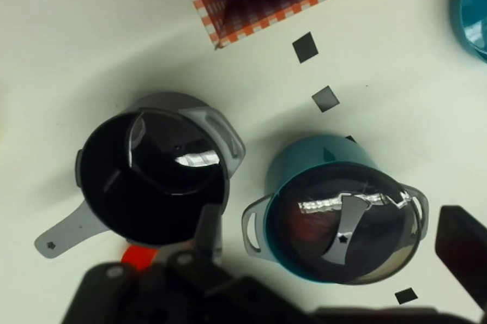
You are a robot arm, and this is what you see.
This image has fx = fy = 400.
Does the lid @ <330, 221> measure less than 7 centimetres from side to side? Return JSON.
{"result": false}
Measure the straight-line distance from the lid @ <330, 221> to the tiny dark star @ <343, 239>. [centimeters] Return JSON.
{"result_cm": 1.7}
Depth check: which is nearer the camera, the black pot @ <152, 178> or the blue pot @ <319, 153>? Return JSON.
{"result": "blue pot"}
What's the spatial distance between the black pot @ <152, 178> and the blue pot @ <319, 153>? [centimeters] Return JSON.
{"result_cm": 16.4}
